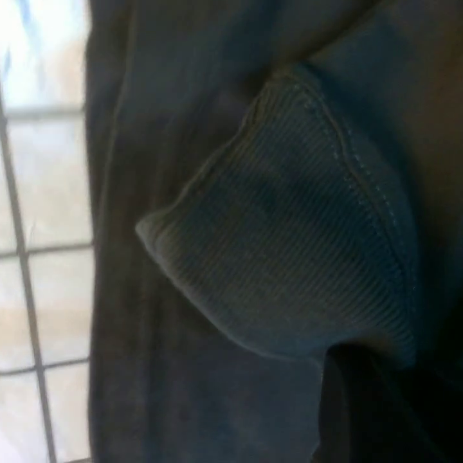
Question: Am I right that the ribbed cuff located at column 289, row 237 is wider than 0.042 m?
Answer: yes

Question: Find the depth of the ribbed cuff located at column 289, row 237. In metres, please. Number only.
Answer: 0.137

